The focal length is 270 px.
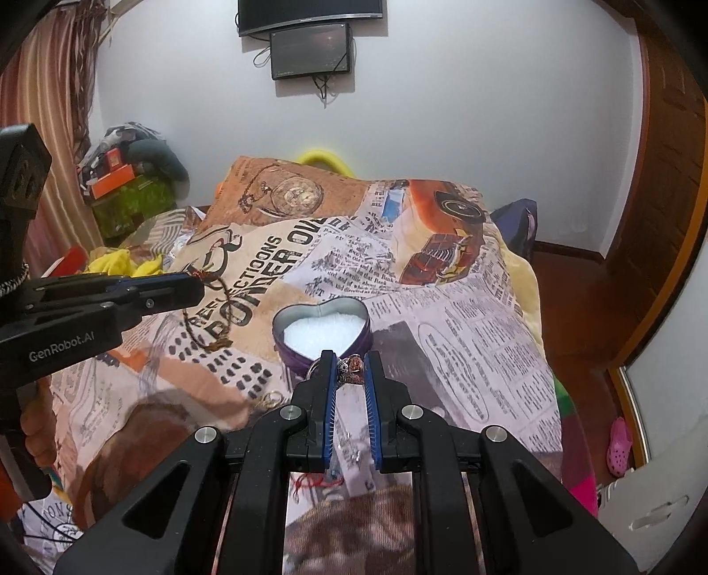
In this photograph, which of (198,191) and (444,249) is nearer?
(444,249)

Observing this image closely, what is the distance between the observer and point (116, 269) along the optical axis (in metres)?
0.525

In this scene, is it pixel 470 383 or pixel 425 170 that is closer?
pixel 470 383

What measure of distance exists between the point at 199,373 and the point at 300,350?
10.6 centimetres

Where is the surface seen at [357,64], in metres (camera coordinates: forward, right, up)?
(0.990, 0.059, 1.115)

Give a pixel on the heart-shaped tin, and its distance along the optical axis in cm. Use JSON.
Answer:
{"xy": [320, 328], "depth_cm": 28.1}

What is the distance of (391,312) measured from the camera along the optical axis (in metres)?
0.322

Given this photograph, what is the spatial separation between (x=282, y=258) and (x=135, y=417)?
0.978 ft

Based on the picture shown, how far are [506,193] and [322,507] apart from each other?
1.653m

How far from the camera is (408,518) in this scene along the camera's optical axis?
14.0cm

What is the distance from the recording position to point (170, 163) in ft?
4.240

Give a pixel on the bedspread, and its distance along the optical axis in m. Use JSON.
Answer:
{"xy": [464, 337], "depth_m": 0.281}

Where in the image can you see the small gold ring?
(270,400)

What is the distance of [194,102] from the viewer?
1.139 m

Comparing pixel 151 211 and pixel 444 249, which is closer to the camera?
pixel 444 249

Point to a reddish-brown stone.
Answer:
(352, 367)

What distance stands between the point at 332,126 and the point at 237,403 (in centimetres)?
139.1

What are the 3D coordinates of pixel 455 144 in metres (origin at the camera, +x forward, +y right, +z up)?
(1.190, 0.574, 0.768)

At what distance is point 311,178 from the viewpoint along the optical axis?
700mm

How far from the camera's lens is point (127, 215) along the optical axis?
1162 millimetres

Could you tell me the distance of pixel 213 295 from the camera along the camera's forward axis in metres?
0.339
